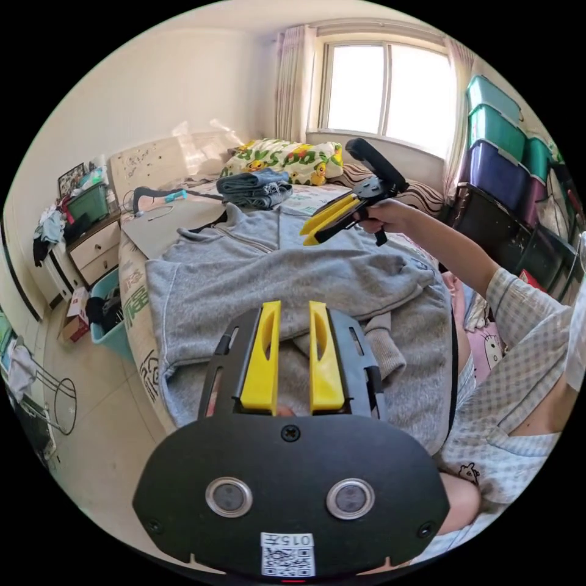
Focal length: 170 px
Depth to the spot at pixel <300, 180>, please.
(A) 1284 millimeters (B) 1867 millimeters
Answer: A
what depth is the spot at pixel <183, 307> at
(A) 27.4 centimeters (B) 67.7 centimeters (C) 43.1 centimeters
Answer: A
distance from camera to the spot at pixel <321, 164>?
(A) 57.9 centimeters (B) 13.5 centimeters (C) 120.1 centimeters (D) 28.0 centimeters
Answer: C
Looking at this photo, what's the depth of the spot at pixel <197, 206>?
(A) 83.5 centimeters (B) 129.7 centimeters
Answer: A
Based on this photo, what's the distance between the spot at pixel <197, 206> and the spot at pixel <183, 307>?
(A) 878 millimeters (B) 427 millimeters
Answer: A
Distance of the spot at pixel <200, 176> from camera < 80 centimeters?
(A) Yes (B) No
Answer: B
